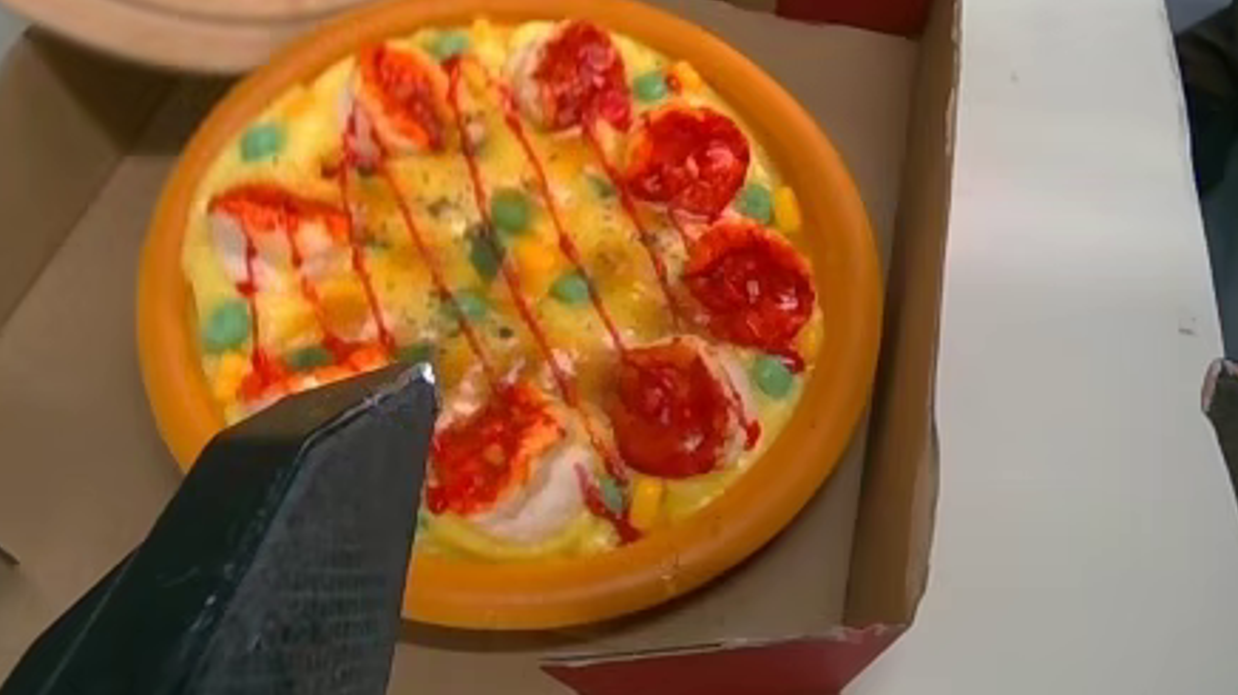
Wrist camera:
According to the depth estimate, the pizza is 27 cm from the camera.
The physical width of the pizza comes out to 14 cm.
